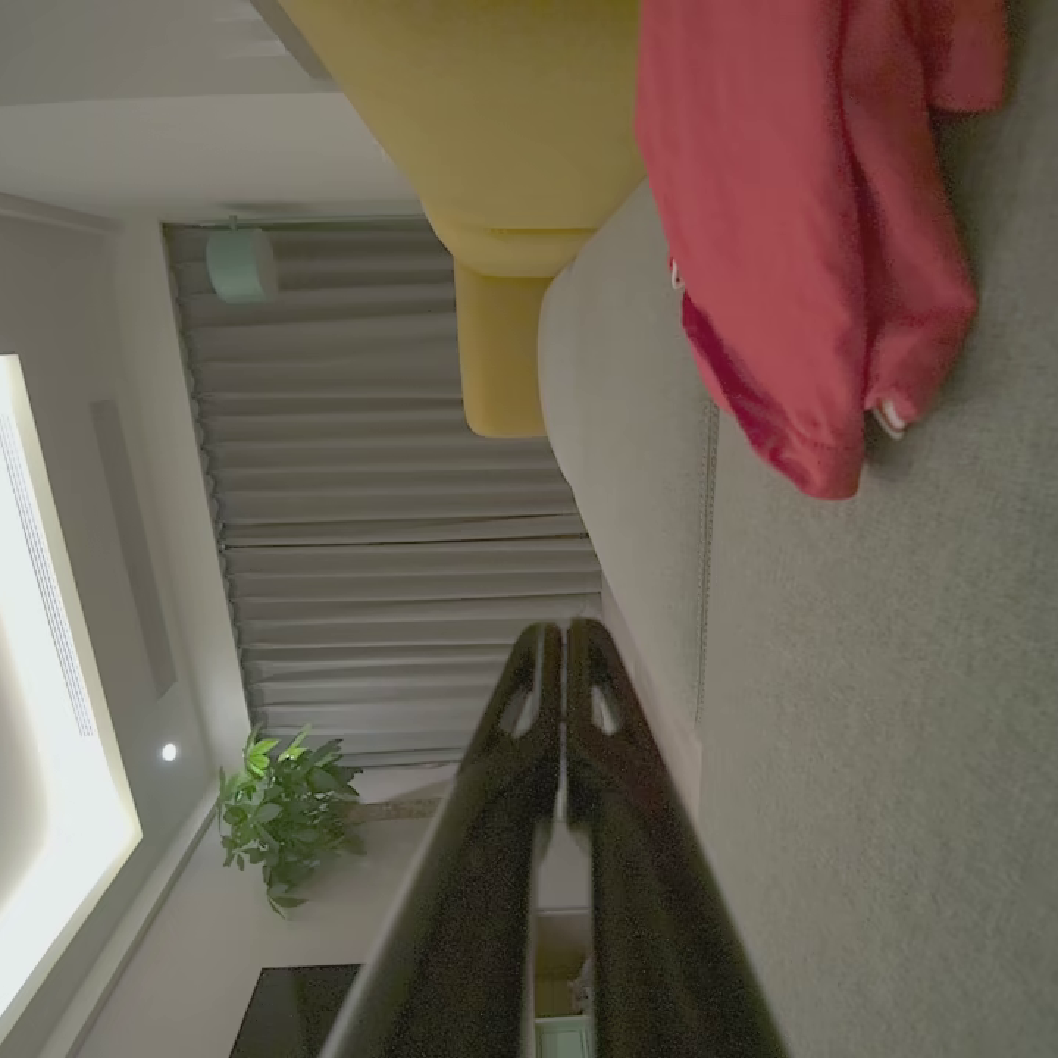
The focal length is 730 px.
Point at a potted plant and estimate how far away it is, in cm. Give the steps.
Position in the image: (291, 795)
Edges: (227, 864), (345, 764)
Span in the image = sqrt((345 - 227)**2 + (864 - 764)**2) = 155 px
Actual span ~ 72.1 cm
Depth = focal length * actual span / span in the image = 730 * 72.1 / 155 = 339.6 cm
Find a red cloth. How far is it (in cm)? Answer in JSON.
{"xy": [794, 85], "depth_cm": 16.3}
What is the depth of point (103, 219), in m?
3.13
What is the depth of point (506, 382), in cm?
280.1
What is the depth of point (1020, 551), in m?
0.15
